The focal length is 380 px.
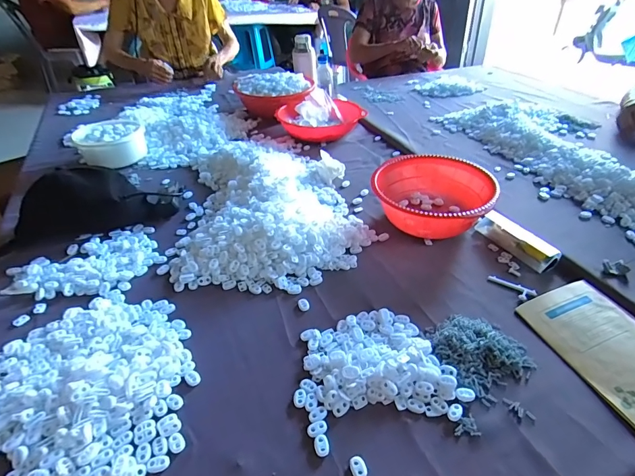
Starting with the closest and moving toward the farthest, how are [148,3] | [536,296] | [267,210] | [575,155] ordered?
[536,296] → [267,210] → [575,155] → [148,3]

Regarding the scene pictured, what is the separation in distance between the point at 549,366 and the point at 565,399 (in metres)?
0.046

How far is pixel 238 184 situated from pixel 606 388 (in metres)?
0.732

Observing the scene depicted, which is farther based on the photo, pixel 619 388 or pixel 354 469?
pixel 619 388

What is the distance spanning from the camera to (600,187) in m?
0.765

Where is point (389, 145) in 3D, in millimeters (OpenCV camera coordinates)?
(218, -274, 1105)

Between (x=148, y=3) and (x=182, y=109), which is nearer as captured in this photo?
(x=182, y=109)

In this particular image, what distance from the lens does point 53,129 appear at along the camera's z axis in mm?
1316

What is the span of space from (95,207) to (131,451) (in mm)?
503

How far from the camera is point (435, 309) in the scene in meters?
0.572

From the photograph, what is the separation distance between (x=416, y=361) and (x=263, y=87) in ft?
3.423

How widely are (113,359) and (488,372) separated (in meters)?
0.493

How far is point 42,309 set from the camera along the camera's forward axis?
25.04 inches

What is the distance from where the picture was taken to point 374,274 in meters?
0.648

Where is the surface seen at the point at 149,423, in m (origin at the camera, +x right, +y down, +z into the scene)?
(-0.193, 0.217, 0.459)

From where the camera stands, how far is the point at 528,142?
0.978 metres

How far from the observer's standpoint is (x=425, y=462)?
1.306ft

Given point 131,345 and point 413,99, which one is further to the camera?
point 413,99

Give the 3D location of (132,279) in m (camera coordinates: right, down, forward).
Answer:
(-0.311, 0.071, 0.673)

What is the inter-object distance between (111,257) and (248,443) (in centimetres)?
45.3

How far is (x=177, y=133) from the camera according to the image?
1.139 m

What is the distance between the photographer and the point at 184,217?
82.5 centimetres

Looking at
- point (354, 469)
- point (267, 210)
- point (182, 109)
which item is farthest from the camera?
point (182, 109)
